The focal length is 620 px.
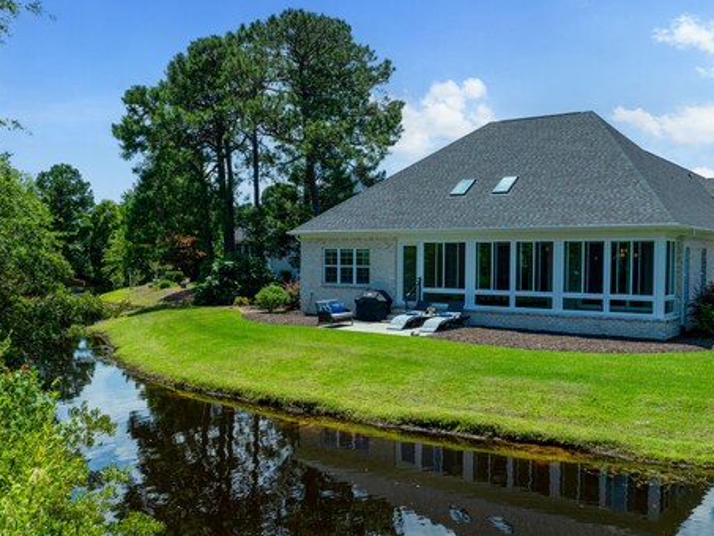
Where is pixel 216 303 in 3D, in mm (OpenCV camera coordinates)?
(-7709, 1972, 34370)

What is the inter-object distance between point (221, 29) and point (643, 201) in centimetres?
2865

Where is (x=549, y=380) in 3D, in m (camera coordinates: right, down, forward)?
(4.42, 2.59, 14.09)

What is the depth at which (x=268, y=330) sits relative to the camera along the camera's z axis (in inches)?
893

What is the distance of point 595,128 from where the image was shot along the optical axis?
83.0 ft

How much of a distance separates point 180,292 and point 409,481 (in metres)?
35.3

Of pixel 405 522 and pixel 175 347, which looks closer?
pixel 405 522

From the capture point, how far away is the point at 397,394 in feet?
47.4

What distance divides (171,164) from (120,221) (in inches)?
913

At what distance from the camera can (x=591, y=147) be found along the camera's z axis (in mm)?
24320

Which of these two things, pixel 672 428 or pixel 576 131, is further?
pixel 576 131

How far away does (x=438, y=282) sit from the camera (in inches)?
933

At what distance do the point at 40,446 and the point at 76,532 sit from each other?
0.75 metres

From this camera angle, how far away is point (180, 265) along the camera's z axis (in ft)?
152

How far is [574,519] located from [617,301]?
12.9 m

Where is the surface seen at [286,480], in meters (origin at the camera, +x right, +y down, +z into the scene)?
(-1.17, 3.51, 10.15)

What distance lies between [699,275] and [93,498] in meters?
21.8

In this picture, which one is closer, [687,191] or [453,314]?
[453,314]

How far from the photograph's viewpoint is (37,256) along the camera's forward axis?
48.4ft

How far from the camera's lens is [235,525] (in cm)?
835

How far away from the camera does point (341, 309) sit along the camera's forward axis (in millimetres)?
24123

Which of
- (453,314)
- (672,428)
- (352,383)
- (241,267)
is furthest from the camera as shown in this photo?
(241,267)

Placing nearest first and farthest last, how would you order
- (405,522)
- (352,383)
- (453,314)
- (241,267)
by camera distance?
(405,522)
(352,383)
(453,314)
(241,267)
